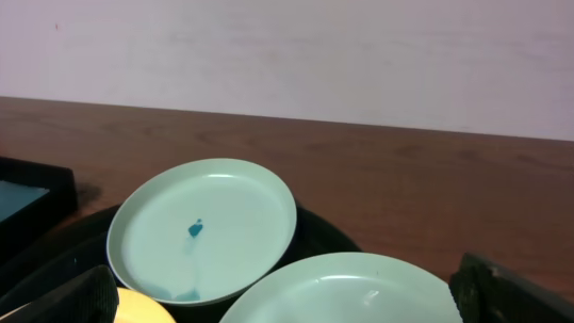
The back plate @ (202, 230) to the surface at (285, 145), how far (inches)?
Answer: approx. 9.4 in
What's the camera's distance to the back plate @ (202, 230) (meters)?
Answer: approx. 0.352 m
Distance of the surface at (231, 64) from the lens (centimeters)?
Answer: approx. 61.8 cm
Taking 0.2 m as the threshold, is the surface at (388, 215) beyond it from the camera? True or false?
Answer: true
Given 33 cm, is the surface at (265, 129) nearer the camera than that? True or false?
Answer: false
